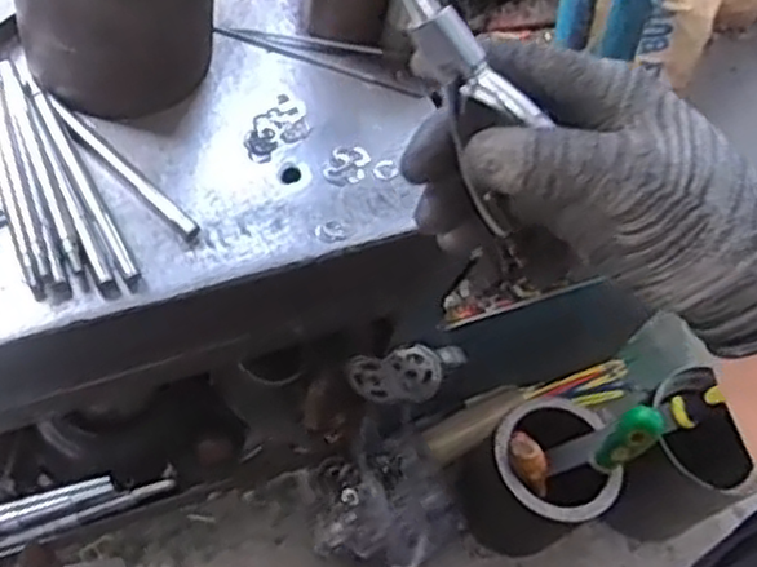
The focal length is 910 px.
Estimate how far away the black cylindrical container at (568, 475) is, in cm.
85.9
